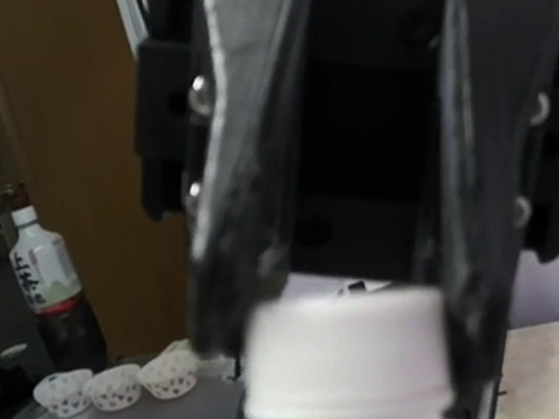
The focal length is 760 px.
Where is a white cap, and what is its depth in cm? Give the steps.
Location: (353, 352)
Edges: (247, 362), (446, 350)
Size in the image = sqrt((446 - 247)^2 + (362 - 350)^2) = 199 px
Actual size ≈ 2.3 cm
Distance = focal length * actual size / size in the image = 760 * 2.3 / 199 = 8.8 cm
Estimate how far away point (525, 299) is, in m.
0.793
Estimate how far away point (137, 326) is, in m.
1.655
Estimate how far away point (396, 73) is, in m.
0.155
